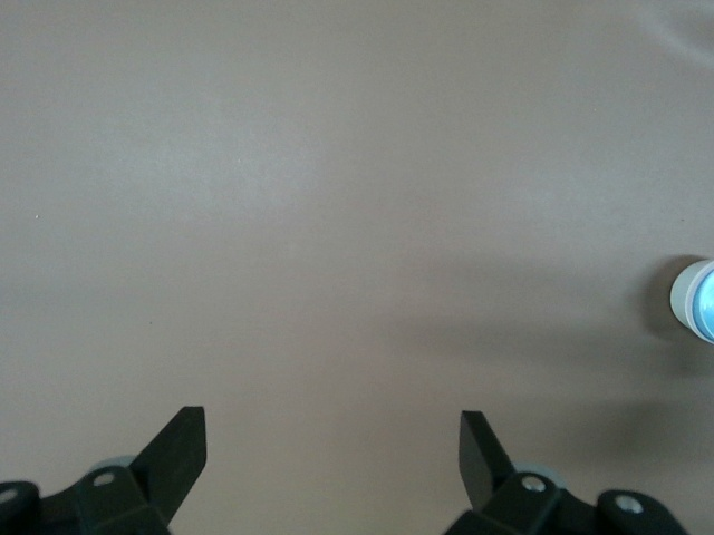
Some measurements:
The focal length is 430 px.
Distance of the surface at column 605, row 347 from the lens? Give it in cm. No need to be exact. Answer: 60cm.
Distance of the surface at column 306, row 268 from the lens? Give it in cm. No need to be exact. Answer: 59cm.
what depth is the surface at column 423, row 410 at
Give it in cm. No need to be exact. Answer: 61cm.
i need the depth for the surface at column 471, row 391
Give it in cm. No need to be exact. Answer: 61cm.
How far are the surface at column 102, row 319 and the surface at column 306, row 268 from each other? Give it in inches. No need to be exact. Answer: 12in.
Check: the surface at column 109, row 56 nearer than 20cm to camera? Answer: No.
